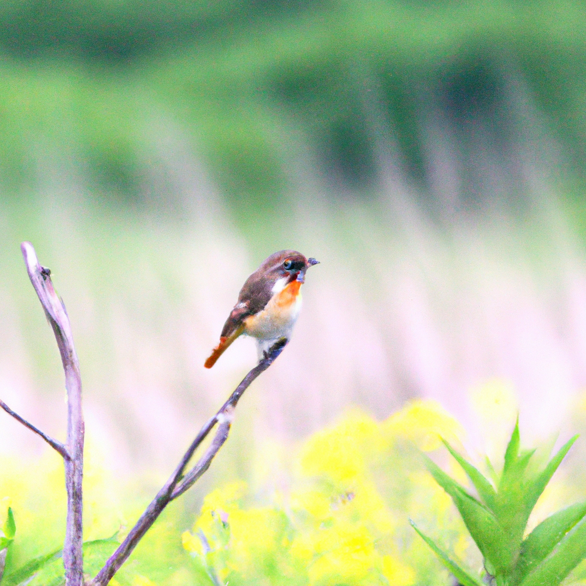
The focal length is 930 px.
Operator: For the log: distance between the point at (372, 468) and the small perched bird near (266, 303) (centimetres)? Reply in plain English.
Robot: I get 23.2 cm.
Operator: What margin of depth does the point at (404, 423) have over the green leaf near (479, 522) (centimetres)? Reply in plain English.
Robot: The gap is 18.1 cm.
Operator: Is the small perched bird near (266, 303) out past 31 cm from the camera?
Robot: Yes.
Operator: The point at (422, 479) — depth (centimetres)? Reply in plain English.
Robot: It's roughly 91.3 cm from the lens.
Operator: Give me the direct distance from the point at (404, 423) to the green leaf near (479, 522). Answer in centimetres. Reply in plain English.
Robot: ~19.0 cm
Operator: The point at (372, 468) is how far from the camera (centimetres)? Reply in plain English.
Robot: I'd estimate 89.5 cm.
